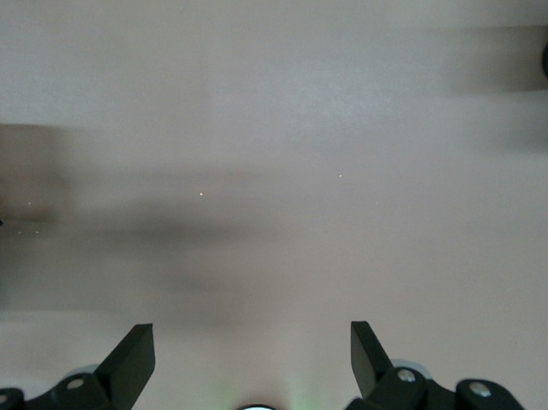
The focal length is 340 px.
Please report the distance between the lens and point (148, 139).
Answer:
57.7 cm
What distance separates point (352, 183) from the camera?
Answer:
58.7 cm
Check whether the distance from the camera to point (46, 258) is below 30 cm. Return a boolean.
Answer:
false
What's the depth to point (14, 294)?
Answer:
65.1 cm
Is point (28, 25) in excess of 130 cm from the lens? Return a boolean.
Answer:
false
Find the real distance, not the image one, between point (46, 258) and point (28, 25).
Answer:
40.5 cm
